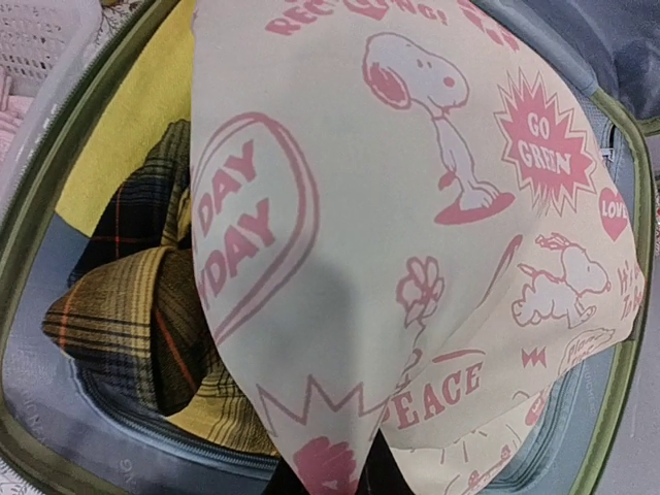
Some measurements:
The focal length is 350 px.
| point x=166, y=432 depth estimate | 14 cm |
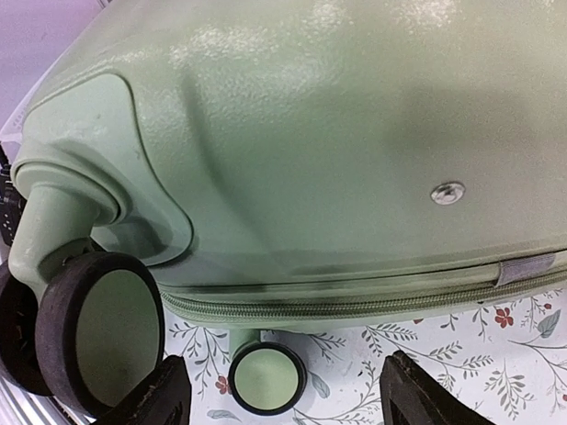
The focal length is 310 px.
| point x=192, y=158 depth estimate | 7 cm |
